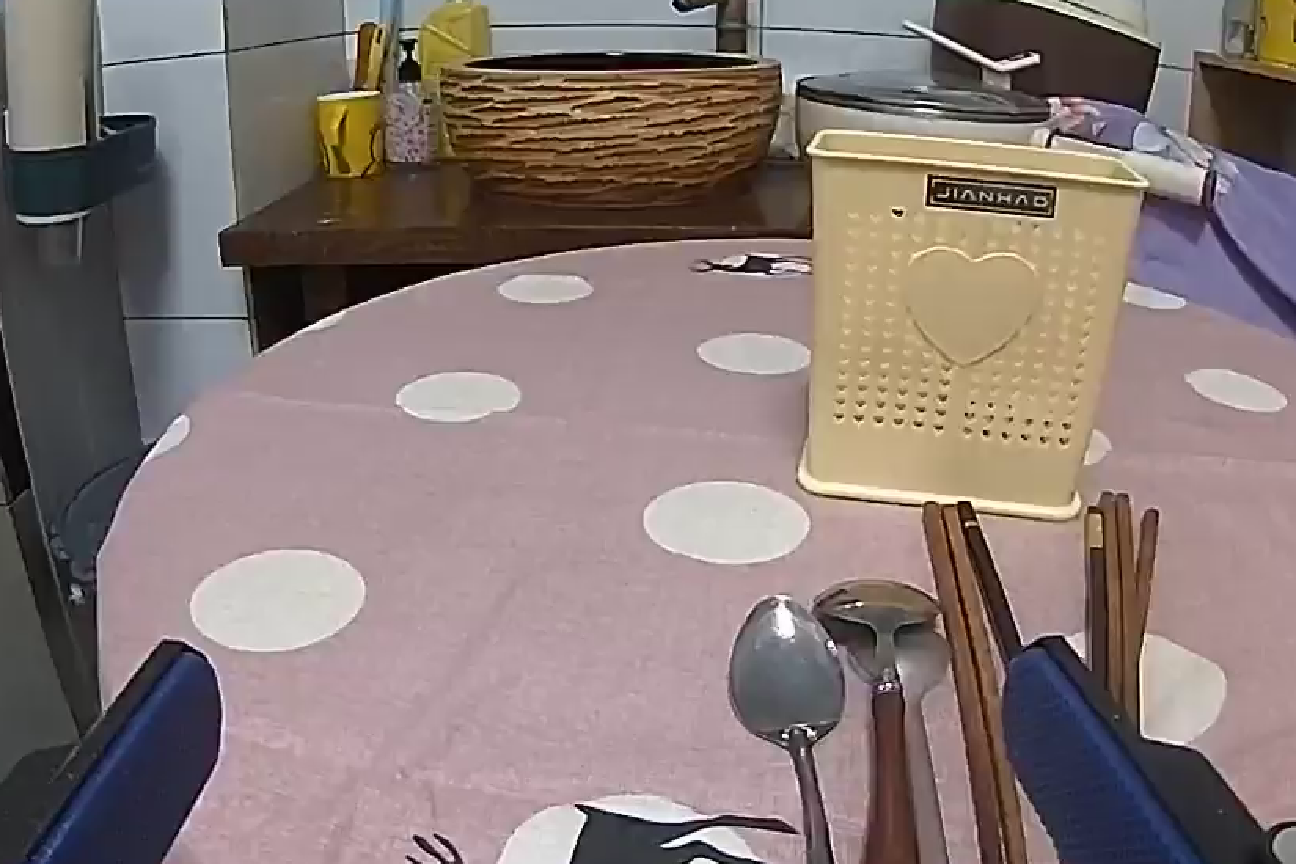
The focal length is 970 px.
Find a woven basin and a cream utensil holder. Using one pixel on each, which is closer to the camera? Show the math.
Woven basin: pixel (575, 128), depth ≈ 91.8 cm
Cream utensil holder: pixel (968, 269), depth ≈ 37.1 cm
Compare the depths: 37.1 < 91.8
Answer: cream utensil holder
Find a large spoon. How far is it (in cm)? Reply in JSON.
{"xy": [863, 616], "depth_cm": 32.2}
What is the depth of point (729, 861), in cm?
23.6
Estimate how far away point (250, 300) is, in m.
1.026
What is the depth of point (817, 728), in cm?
28.3
